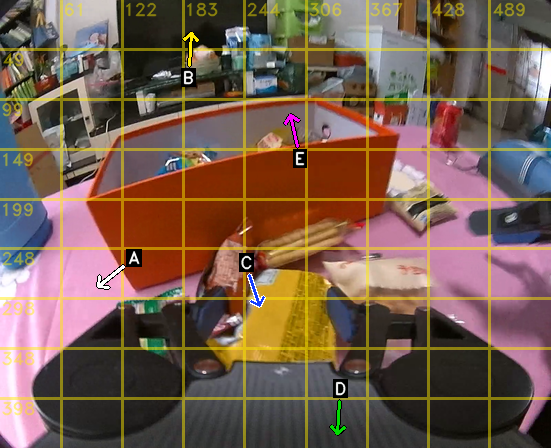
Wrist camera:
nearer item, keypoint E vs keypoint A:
keypoint A
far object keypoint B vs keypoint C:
keypoint B
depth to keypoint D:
3.8 cm
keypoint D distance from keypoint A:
26.9 cm
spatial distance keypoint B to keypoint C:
181.8 cm
